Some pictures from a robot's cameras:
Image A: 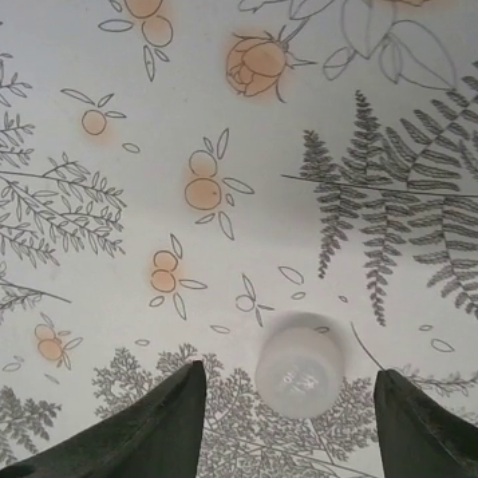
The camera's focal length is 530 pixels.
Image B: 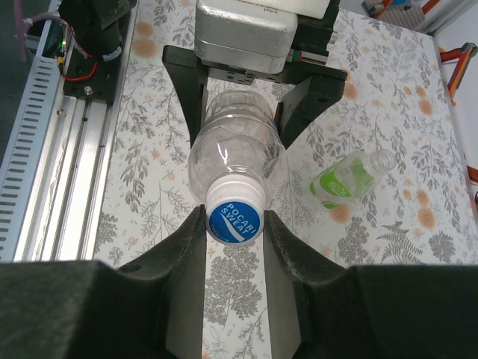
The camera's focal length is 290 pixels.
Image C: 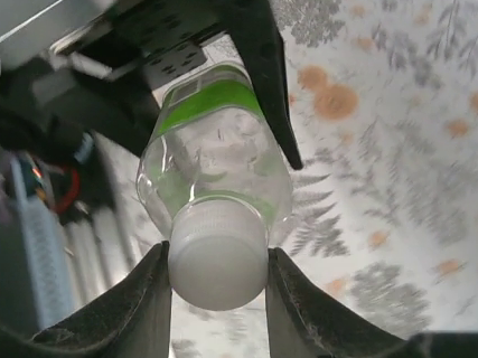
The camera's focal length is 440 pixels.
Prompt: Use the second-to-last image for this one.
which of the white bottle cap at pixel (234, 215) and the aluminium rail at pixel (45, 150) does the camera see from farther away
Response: The aluminium rail is more distant.

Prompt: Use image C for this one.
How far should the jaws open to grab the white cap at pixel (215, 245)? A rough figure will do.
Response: Something like 1 in.

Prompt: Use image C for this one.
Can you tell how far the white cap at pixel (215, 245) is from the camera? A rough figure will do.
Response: Somewhere near 5 in.

